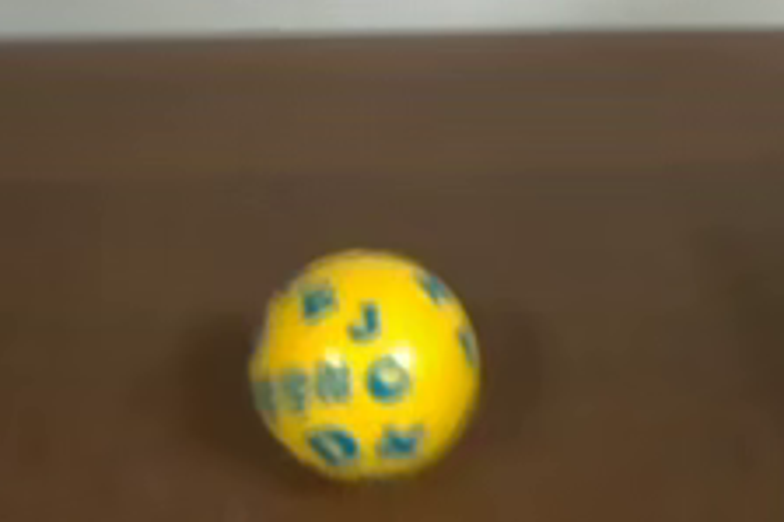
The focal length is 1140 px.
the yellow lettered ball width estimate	2.5 inches
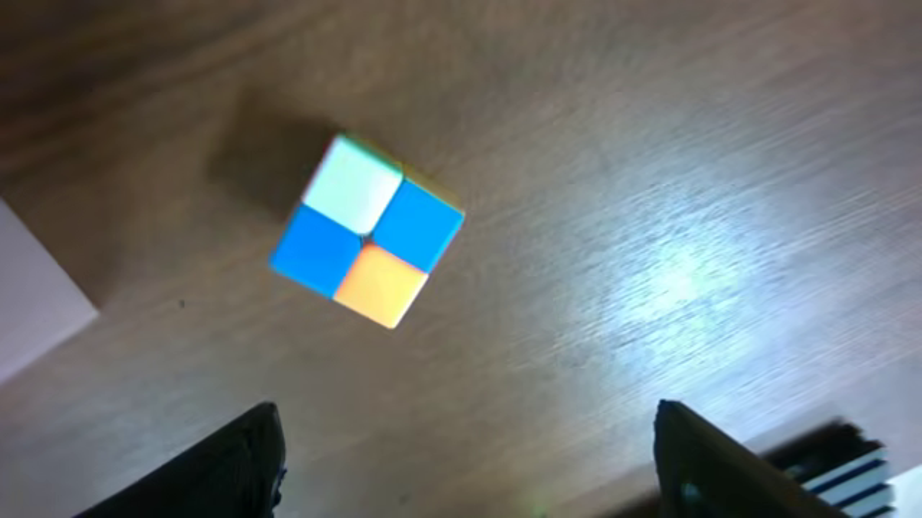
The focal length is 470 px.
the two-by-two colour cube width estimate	1.9 inches
